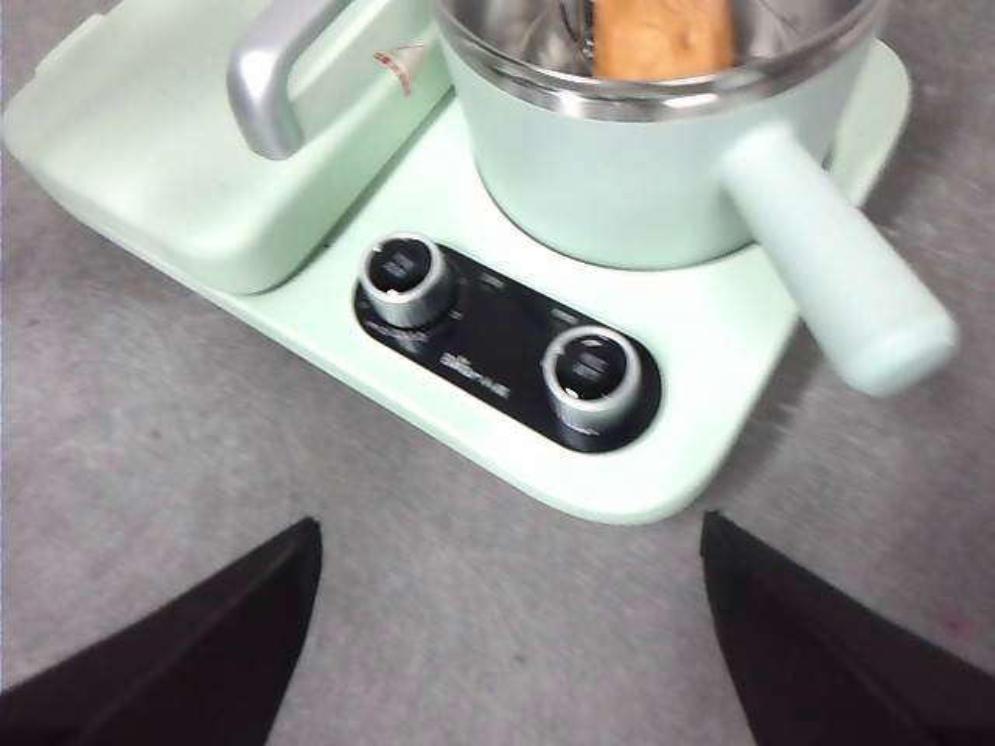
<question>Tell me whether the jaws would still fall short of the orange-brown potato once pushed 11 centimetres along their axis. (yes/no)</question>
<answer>yes</answer>
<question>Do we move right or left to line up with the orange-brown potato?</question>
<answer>right</answer>
